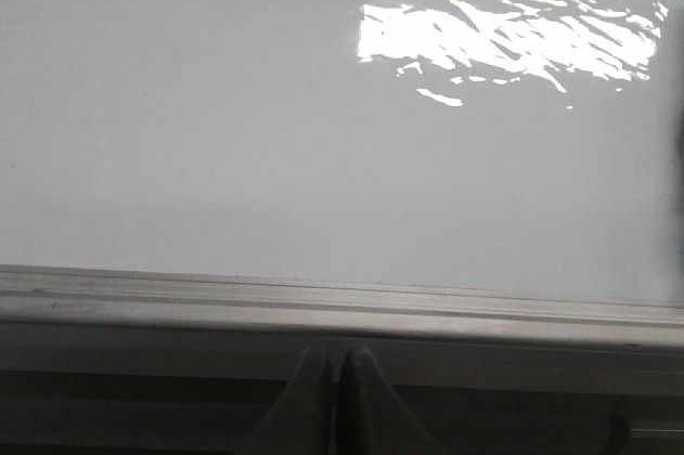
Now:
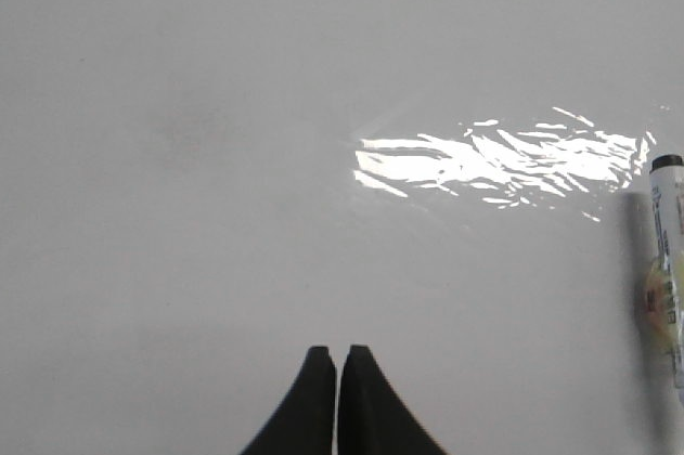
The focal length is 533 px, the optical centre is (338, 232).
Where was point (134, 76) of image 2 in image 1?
out of view
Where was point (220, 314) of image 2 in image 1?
[205, 108]
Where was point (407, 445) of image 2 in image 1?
on the gripper
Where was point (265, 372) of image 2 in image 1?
[256, 176]
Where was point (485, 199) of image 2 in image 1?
out of view
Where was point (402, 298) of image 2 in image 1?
[419, 104]
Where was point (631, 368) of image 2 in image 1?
[668, 198]
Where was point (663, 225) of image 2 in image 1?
out of view
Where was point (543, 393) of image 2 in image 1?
[567, 219]
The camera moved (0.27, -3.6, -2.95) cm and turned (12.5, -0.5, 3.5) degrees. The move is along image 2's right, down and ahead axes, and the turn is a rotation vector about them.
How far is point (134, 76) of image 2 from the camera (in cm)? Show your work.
Same point in image 1: out of view, so can't triangulate
Estimated depth ≈ 27.1 cm
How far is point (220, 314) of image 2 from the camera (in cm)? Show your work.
Same point in image 1: (205, 108)
Lens distortion: small
Without the rotation = (205, 108) rotated by (-12.5, 0.5, -3.5) degrees = (209, 234)
Shift in y = 234 - 314 = -80 px
Pixels from centre = 234 - 232 = 2 px
Depth = (focal length * move down - pixels from centre * move ahead) / shift = (533 * (-3.6) - 2 * (-2.95)) / (-80) = (-1918.8 - (-5.9)) / (-80) = -1912.9 / (-80) = 23.9 cm
